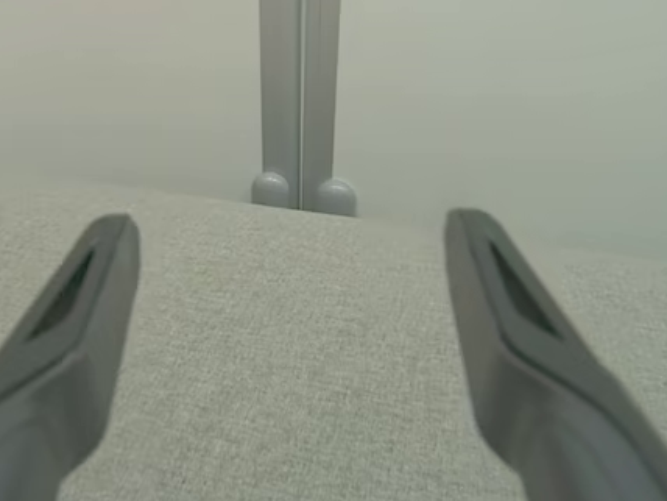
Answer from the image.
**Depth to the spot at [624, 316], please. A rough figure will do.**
That's 36 cm.

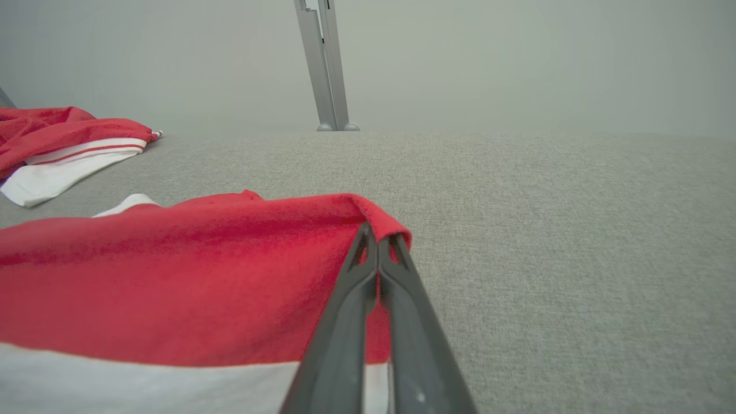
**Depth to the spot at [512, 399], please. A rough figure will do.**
That's 12 cm.

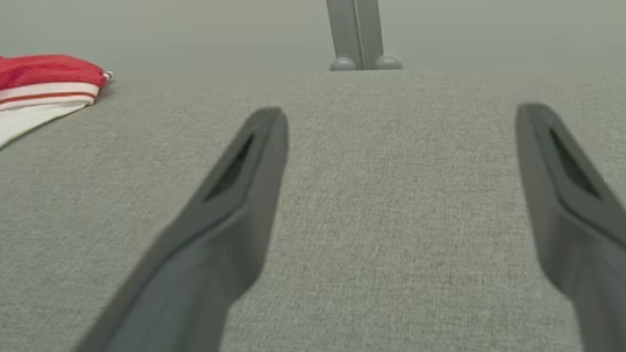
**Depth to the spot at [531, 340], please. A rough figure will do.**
That's 24 cm.

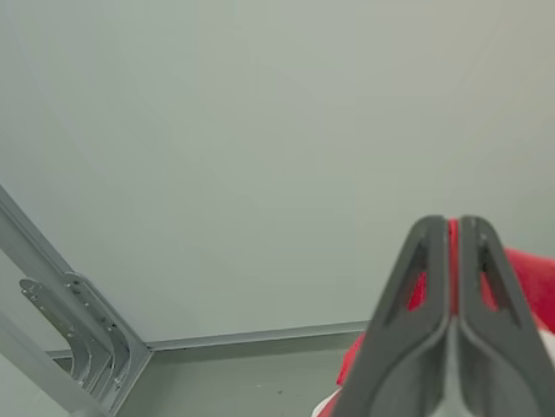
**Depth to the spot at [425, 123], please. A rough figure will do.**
That's 61 cm.

